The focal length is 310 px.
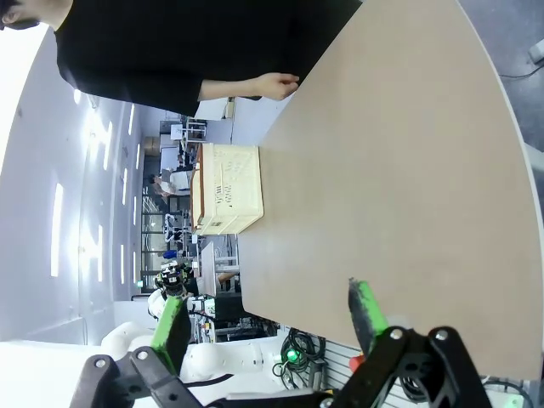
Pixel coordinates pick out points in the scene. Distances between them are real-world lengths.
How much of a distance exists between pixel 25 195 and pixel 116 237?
2.46 m

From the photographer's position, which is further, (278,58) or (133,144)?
(133,144)

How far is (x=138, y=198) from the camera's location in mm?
5118

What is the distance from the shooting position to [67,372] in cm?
144.4

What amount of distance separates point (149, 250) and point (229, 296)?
8.489 feet

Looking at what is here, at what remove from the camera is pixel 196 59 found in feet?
2.35

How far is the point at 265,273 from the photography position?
995mm

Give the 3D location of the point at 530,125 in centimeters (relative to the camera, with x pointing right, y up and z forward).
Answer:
(91.1, 29.9, 76.6)

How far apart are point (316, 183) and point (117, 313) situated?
5.46 m

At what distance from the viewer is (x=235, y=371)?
1.00 m

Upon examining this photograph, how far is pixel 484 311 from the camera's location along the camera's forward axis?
275 millimetres

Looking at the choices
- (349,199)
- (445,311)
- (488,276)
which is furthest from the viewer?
(349,199)

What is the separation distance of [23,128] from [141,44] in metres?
3.04

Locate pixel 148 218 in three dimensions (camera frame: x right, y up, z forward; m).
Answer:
(-2.173, -0.129, 5.177)

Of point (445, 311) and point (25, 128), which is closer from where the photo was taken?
point (445, 311)

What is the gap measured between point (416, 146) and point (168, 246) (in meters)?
5.42

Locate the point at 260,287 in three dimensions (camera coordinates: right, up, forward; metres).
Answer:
(-0.035, -0.268, 1.048)

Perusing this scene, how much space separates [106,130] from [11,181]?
2632 millimetres

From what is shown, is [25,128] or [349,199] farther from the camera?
[25,128]

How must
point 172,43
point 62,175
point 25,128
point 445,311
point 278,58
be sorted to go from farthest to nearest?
1. point 62,175
2. point 25,128
3. point 278,58
4. point 172,43
5. point 445,311

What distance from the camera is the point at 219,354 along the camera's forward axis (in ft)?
3.21

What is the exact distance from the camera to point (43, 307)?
276.0 cm

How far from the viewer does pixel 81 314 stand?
143.34 inches
